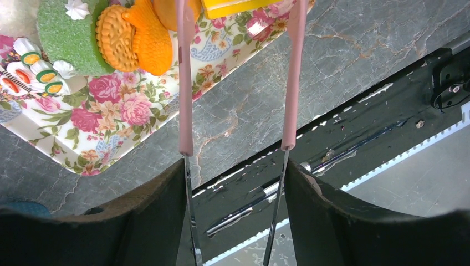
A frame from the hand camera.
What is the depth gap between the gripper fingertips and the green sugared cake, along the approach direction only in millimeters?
73 millimeters
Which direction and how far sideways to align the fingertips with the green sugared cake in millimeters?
left 112 millimeters
